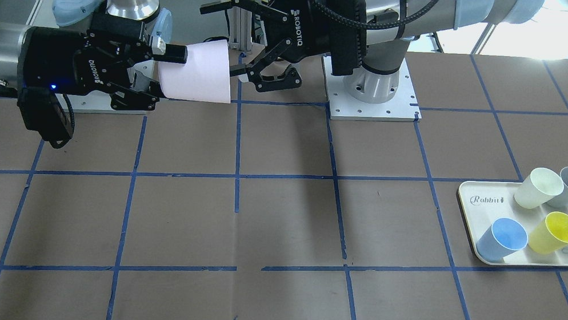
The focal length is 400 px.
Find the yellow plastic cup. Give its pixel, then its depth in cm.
(559, 229), 88.2 cm
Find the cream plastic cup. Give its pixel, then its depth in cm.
(542, 184), 93.9 cm
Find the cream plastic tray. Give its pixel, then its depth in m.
(484, 203), 0.961 m
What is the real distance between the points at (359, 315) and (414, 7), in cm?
57.8
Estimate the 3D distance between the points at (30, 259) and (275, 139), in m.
0.625
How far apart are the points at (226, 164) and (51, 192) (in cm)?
41.0
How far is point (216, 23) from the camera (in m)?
2.294
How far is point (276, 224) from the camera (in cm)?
90.8
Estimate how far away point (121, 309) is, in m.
0.800
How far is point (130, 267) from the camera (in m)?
0.840
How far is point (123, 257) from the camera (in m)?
0.855
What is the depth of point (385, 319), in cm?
81.5
